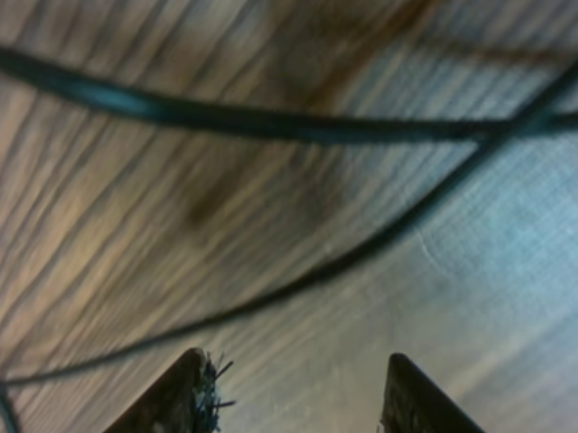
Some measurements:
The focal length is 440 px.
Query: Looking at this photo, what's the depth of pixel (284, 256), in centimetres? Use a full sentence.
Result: From the lens, pixel (284, 256) is about 12.9 cm away.
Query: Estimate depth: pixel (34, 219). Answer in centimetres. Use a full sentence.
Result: Pixel (34, 219) sits 13.3 cm from the camera.
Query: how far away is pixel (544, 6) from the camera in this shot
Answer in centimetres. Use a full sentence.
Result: The distance between the lens and pixel (544, 6) is 8.8 cm.
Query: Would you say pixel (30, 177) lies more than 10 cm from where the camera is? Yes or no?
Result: Yes
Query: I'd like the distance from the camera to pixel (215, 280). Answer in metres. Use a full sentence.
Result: In camera coordinates, pixel (215, 280) has a depth of 0.137 m.
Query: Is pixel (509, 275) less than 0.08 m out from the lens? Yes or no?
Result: No
